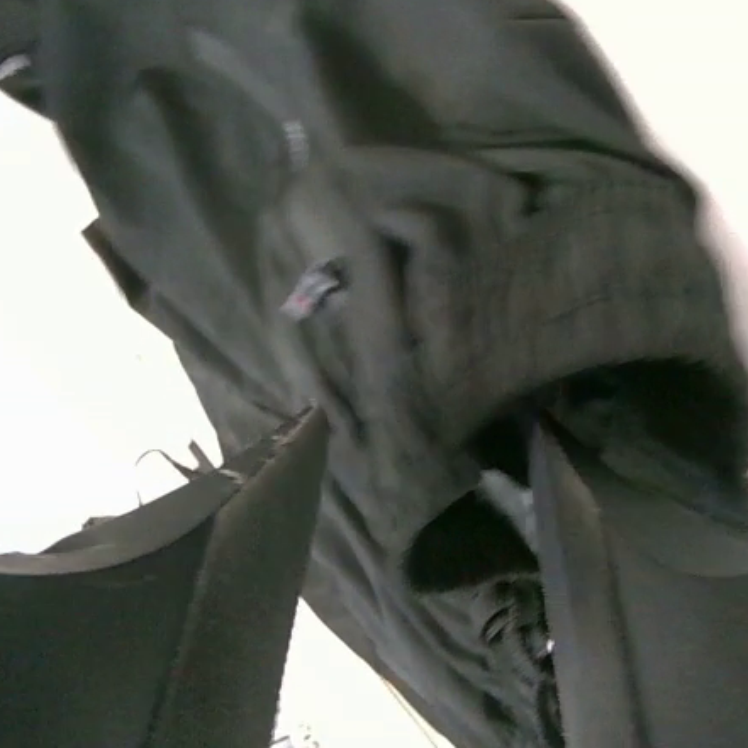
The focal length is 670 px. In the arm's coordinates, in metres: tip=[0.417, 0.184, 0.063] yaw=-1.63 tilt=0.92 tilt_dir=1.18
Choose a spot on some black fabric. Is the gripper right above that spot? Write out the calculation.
Black fabric: at (273, 107)
Going straight down, the gripper lands at: (426, 421)
Offset right in the picture ≈ -0.121 m
Offset up in the picture ≈ 0.037 m
Picture right, in the arm's axes = (cos(yaw), sin(yaw)) = (cos(-1.63), sin(-1.63)) = (-0.059, -0.998)
Picture up, in the arm's axes = (-sin(yaw), cos(yaw)) = (0.998, -0.059)
Move = offset right × picture right + offset up × picture up = -0.121 × (-0.059, -0.998) + 0.037 × (0.998, -0.059) = (0.044, 0.119) m
Target = tip + move = (0.417, 0.184) + (0.044, 0.119) = (0.461, 0.303) m
Length of the move = √(0.044² + 0.119²) = 0.127 m
Lined up (within 0.02 m)? 0.127 ≥ 0.02, so no
